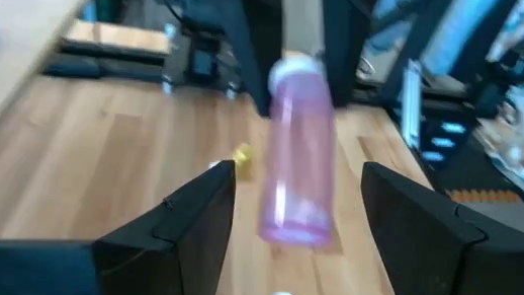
Say the move that gets the fingers lined up with the pink bottle at pixel x=308, y=132. Answer in a sentence.
To aim the arm at the pink bottle at pixel x=308, y=132, jog it 0.0cm to the right and 1.6cm up.
Give me the range from the camera to the pink bottle at pixel x=308, y=132. Answer in a sentence.
The camera's distance to the pink bottle at pixel x=308, y=132 comes out to 10.6cm.
